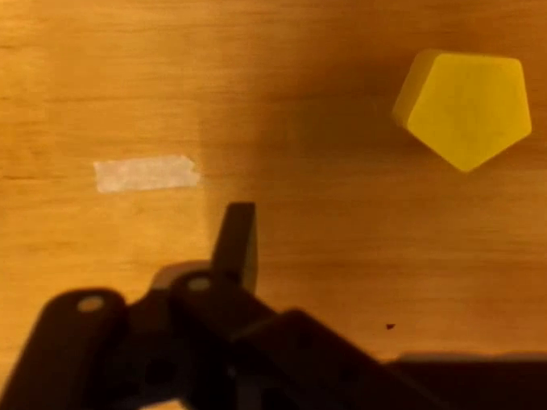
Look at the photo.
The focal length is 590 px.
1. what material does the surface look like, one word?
wood
2. please estimate depth for the surface at (150, 346)
Report lengths in cm.
11.3
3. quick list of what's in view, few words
yellow pentagon block, pale tape strip, wooden surface, dark gripper
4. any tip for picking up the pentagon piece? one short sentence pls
Grip it across its sides and keep it level as you lift.
5. Measure the surface at (435, 184) to the whitish tape strip @ (145, 173), straight line. Report lengths in cm.
12.1
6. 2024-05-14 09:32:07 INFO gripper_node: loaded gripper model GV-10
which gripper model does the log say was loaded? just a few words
GV-10
